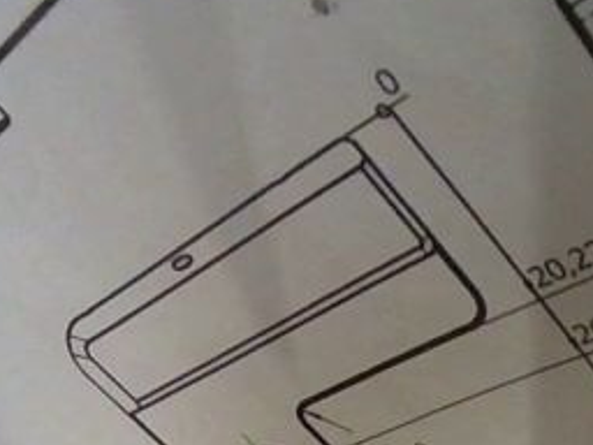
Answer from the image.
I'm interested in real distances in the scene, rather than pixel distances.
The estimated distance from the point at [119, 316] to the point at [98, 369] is 0.9 cm.
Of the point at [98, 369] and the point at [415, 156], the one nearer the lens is the point at [415, 156].
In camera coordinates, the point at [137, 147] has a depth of 7.3 cm.
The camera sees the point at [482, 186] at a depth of 6.1 cm.
